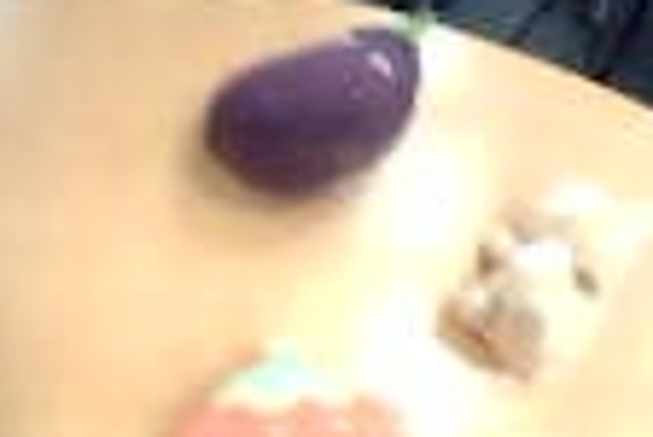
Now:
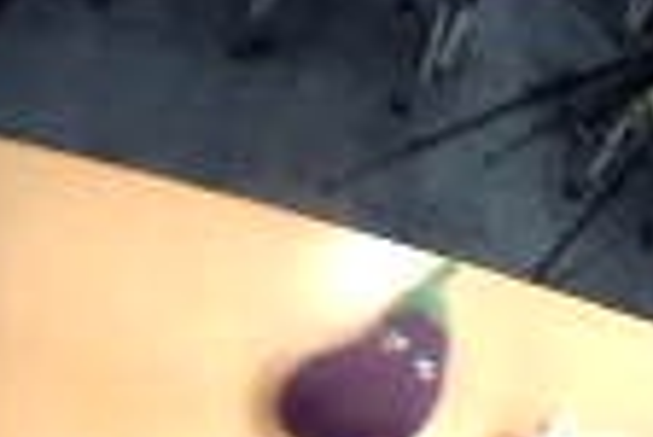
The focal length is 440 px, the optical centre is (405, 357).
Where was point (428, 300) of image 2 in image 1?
[395, 27]
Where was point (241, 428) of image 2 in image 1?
[178, 178]
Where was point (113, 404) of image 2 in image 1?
[41, 167]
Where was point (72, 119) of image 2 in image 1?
hidden
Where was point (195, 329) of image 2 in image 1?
[131, 87]
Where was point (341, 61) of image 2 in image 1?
out of view
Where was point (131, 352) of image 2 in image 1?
[63, 115]
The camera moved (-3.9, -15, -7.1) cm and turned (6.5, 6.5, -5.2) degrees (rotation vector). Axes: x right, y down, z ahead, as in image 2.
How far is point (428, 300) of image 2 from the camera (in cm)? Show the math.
In image 1: (395, 27)
Lens distortion: too large to triangulate
Depth by eye ≈ 35.2 cm
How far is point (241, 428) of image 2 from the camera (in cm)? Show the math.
In image 1: (178, 178)
Lens distortion: too large to triangulate
Depth by eye ≈ 30.9 cm
